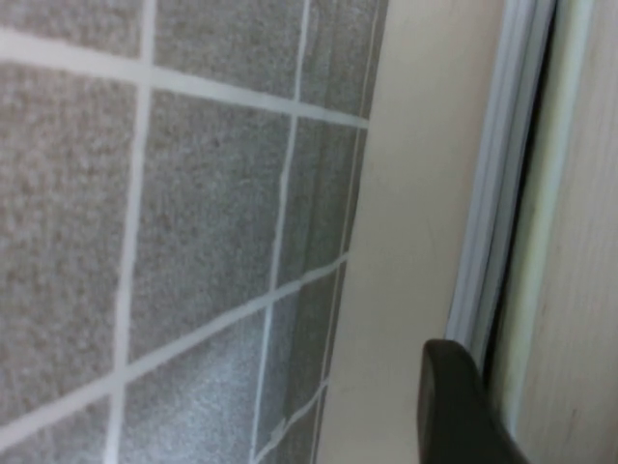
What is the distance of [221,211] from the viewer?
0.096m

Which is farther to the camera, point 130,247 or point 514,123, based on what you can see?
point 514,123

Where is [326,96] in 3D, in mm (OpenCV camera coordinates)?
(5, -32, 131)

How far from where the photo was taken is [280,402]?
137mm

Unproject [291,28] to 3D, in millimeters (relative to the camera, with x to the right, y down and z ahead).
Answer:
(-3, -39, 109)

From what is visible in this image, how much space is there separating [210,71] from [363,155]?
0.282ft

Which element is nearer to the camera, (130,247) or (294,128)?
(130,247)

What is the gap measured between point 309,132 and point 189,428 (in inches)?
2.52

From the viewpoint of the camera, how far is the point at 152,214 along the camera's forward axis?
0.079 meters

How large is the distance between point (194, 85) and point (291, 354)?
7.5 centimetres

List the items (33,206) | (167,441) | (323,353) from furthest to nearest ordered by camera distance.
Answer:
(323,353), (167,441), (33,206)

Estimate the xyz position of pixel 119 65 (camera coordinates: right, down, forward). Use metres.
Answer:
(-0.022, -0.021, 0.070)

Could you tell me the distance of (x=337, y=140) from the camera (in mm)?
142

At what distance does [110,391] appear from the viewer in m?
0.077

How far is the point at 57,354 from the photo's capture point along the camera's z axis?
0.067 metres

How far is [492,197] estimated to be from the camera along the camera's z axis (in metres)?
0.142

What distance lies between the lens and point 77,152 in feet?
0.214

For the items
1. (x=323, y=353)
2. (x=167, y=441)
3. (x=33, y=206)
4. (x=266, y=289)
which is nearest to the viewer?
(x=33, y=206)

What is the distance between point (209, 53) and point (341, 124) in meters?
0.062

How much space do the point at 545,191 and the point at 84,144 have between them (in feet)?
0.347

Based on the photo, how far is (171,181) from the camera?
82 millimetres
